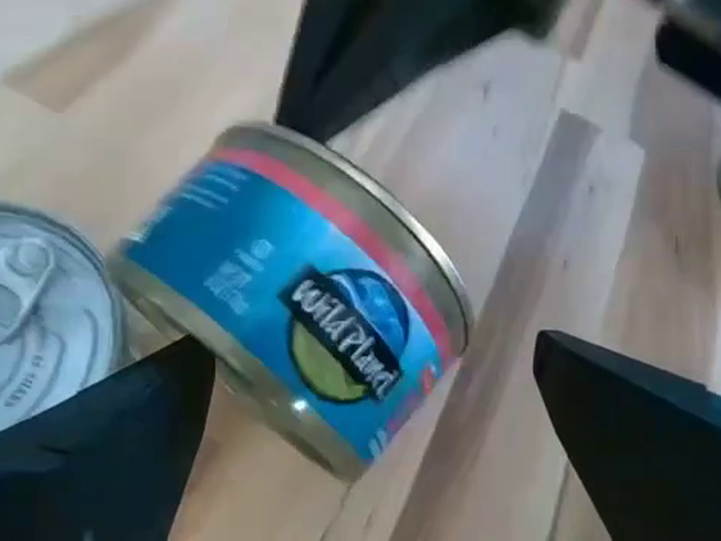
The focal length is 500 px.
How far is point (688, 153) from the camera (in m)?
0.237
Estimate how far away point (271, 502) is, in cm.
14.6
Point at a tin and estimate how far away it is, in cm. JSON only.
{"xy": [280, 259], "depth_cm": 9.1}
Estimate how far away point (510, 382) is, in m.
0.173
